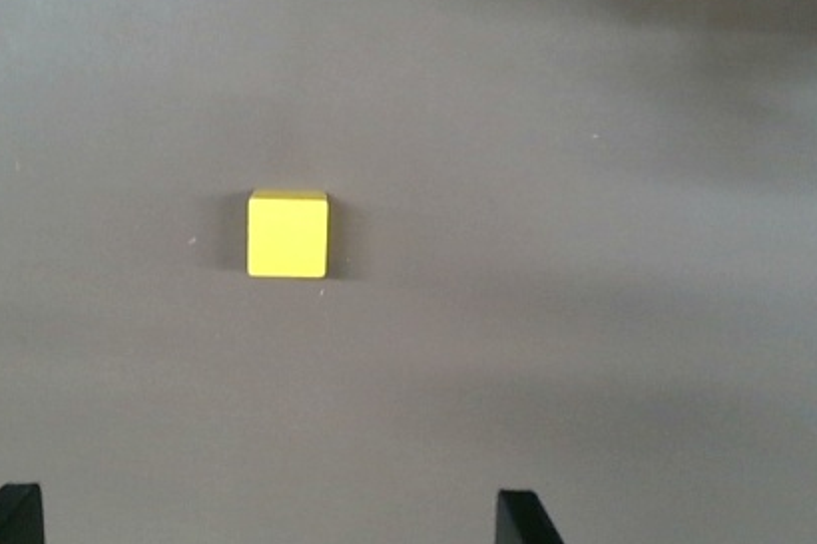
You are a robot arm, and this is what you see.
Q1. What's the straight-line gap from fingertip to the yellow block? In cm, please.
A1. 32.9 cm

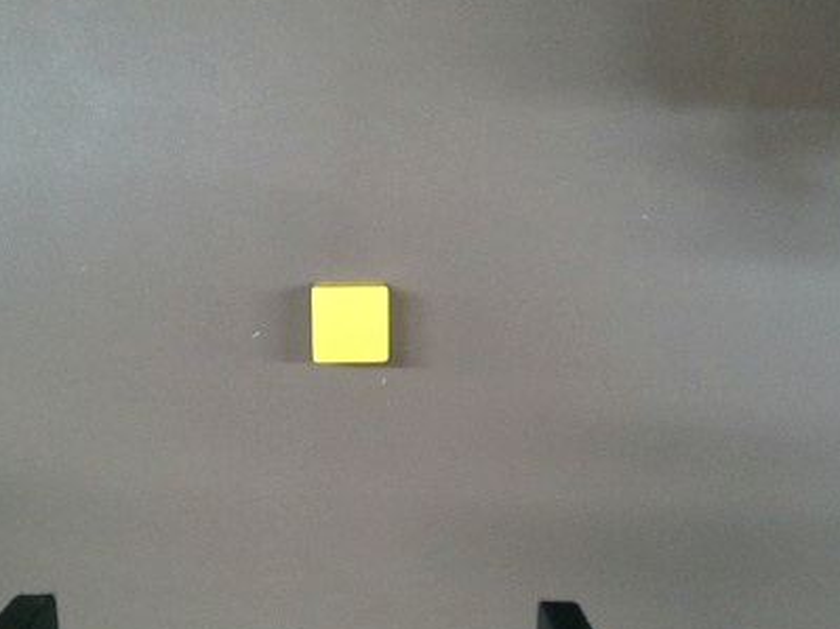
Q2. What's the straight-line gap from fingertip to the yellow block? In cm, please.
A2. 37.3 cm

